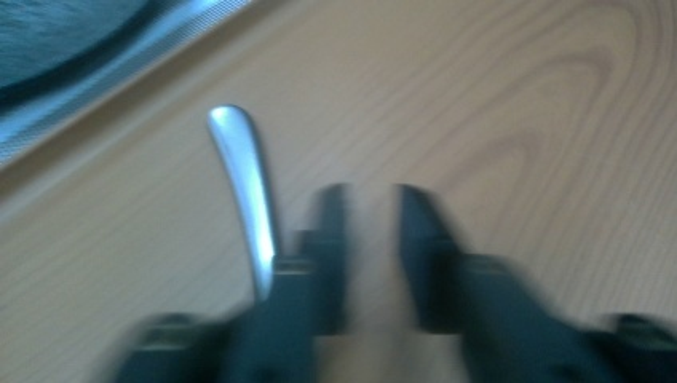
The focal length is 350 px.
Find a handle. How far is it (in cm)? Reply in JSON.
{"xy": [240, 168], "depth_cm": 14.2}
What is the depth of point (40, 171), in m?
0.133
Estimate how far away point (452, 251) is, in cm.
7.9
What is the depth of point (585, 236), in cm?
14.0
